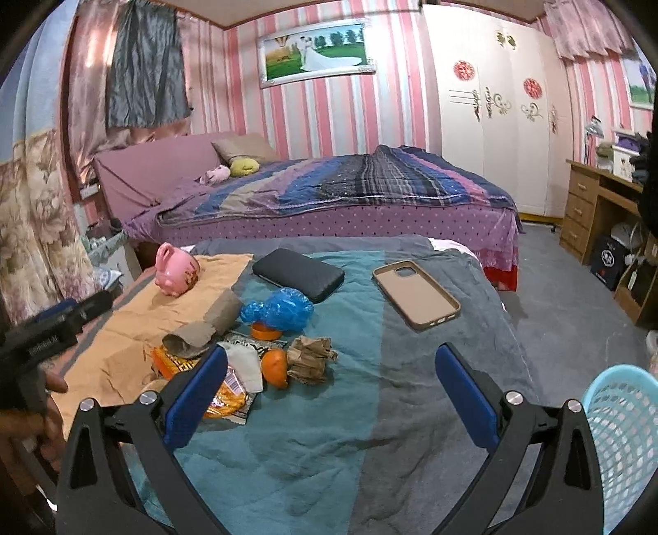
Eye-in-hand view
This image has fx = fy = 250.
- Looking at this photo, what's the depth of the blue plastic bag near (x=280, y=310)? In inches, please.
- Close to 11.0in.
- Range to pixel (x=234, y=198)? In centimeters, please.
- Pixel (x=234, y=198) sits about 110.9cm away.
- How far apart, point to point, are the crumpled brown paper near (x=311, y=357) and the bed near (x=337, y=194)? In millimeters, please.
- About 812mm, straight-line.
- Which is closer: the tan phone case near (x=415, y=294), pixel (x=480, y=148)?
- The tan phone case near (x=415, y=294) is the nearer one.
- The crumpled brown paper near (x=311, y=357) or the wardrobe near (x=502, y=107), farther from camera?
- the wardrobe
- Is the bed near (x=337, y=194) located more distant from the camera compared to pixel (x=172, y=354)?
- Yes
